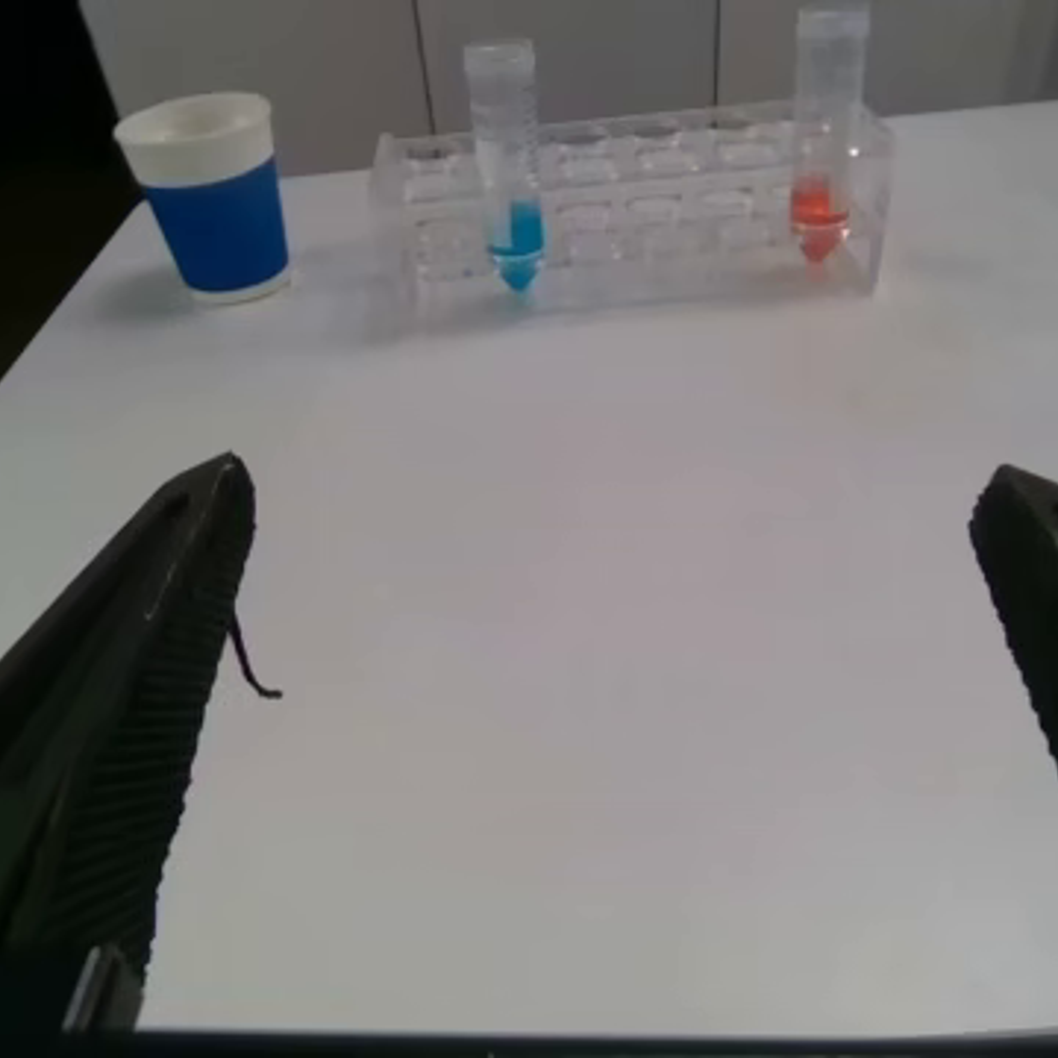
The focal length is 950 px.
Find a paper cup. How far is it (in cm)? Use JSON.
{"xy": [198, 142], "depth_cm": 44.9}
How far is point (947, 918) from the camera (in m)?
0.226
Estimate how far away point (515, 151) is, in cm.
42.5
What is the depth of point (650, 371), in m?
0.423
